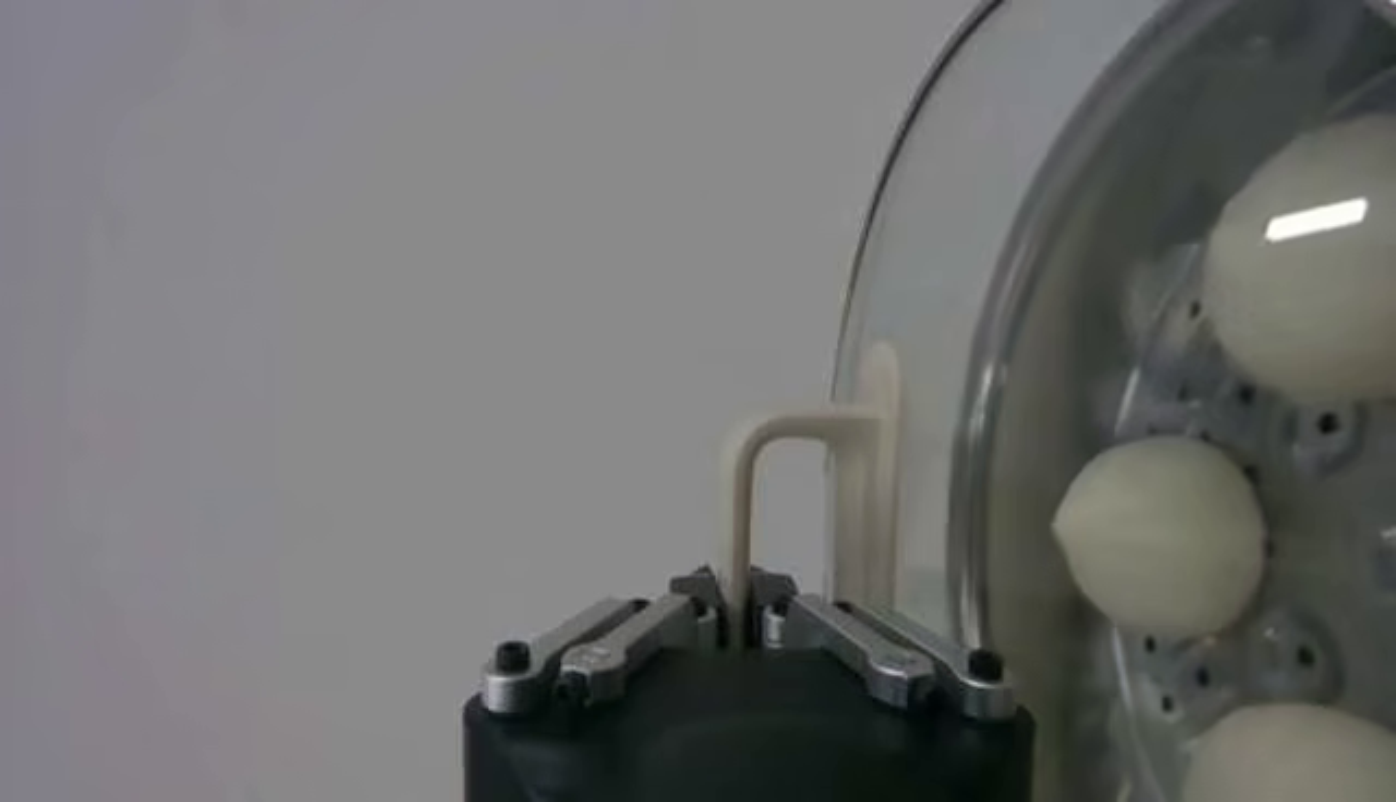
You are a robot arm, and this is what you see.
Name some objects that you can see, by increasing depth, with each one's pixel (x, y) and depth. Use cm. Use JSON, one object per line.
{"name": "white steamed bun", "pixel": [1301, 262], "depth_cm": 19.8}
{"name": "white steamed bun", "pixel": [1163, 535], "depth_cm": 25.3}

